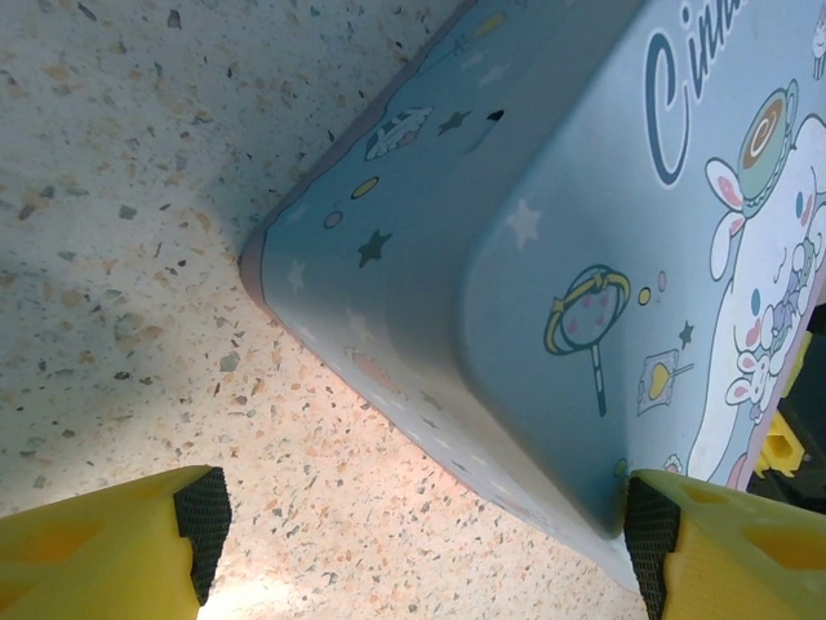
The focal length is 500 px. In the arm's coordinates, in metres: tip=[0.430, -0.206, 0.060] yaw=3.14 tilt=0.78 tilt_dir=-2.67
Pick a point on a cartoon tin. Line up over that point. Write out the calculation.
Cartoon tin: at (515, 258)
Where the gripper would land: (294, 421)
Error right in the picture ≈ -0.004 m
Error up in the picture ≈ 0.044 m
Picture right, in the arm's axes = (cos(yaw), sin(yaw)) = (cos(3.14), sin(3.14)) = (-1.000, 0.002)
Picture up, in the arm's axes = (-sin(yaw), cos(yaw)) = (-0.002, -1.000)
Move = error right × picture right + error up × picture up = -0.004 × (-1.000, 0.002) + 0.044 × (-0.002, -1.000) = (0.004, -0.044) m
Target = tip + move = (0.430, -0.206) + (0.004, -0.044) = (0.434, -0.250) m
Length of the move = √(0.004² + (-0.044)²) = 0.044 m
Lined up already (within 0.02 m)? 0.044 ≥ 0.02, so no
